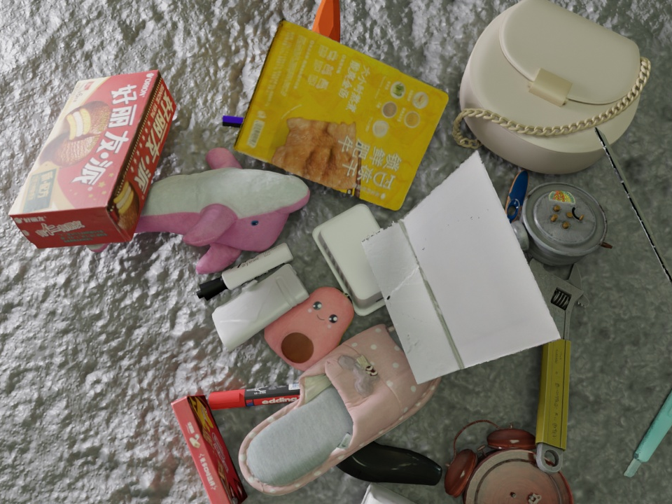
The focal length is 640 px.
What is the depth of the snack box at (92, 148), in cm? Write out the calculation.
Edge pixels: (152, 70), (59, 247)
True size ≈ 23.2 cm
Size in the image = √((152 - 59)² + (247 - 70)²) = 200 px
Distance from the camera = focal length · true size / size in the image = 640 · 23.2 / 200 = 74.2 cm
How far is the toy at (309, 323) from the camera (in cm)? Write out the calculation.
Edge pixels: (276, 354), (350, 299)
True size ≈ 11.0 cm
Size in the image = √((350 - 276)² + (354 - 299)²) = 92 px
Distance from the camera = focal length · true size / size in the image = 640 · 11.0 / 92 = 76.5 cm
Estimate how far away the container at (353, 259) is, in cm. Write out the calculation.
Edge pixels: (333, 216), (383, 305)
True size ≈ 12.5 cm
Size in the image = √((383 - 333)² + (305 - 216)²) = 102 px
Distance from the camera = focal length · true size / size in the image = 640 · 12.5 / 102 = 78.4 cm
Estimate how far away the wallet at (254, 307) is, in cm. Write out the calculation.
Edge pixels: (217, 333), (298, 277)
True size ≈ 11.7 cm
Size in the image = √((298 - 217)² + (333 - 277)²) = 98 px
Distance from the camera = focal length · true size / size in the image = 640 · 11.7 / 98 = 76.4 cm
